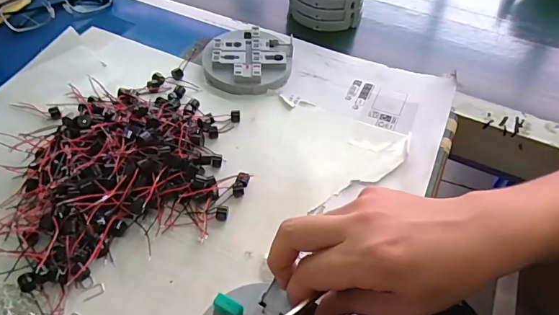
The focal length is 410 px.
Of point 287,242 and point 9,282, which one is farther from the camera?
point 9,282

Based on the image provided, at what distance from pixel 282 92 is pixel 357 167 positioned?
0.127m

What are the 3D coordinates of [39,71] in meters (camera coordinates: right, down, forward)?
(-0.268, -0.096, 0.462)

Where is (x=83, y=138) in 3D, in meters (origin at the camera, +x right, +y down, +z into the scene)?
(-0.170, -0.016, 0.360)

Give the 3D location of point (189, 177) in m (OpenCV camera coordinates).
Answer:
(-0.079, 0.018, 0.366)

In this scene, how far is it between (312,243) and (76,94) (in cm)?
31.5

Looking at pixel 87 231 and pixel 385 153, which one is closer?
pixel 87 231

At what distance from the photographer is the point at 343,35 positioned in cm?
57.3

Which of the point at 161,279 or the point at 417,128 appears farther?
the point at 417,128

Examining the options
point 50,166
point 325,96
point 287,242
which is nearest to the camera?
point 287,242

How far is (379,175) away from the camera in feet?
1.284

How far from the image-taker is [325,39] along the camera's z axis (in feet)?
1.880

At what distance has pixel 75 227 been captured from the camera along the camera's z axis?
1.078ft

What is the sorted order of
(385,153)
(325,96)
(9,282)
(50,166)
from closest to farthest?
(9,282)
(50,166)
(385,153)
(325,96)

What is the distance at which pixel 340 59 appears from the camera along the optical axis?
1.663ft

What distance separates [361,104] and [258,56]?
12.8cm

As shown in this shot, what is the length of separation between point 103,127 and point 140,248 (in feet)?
0.376

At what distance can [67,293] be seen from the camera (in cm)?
31.0

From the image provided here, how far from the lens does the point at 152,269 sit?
0.326m

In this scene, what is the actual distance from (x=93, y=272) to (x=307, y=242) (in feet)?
0.587

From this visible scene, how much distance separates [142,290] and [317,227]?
15.2 centimetres

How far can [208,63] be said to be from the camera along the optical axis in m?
0.462

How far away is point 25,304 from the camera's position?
301 millimetres
